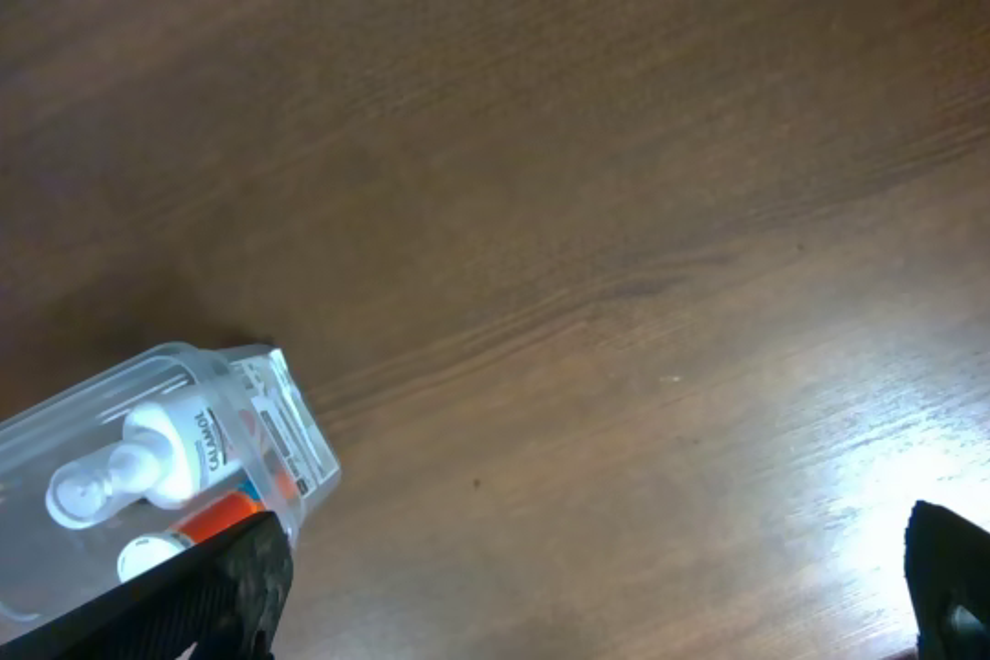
Q: The white bottle sideways from the fingers: how far?
A: left by 213 mm
Q: Q: lateral offset of the container at [186, 424] from the end effector's fingertips.
A: left by 212 mm
Q: What is the depth gap between the gripper fingertips and the container at [186, 424], along the approach direction only?
A: 196 mm
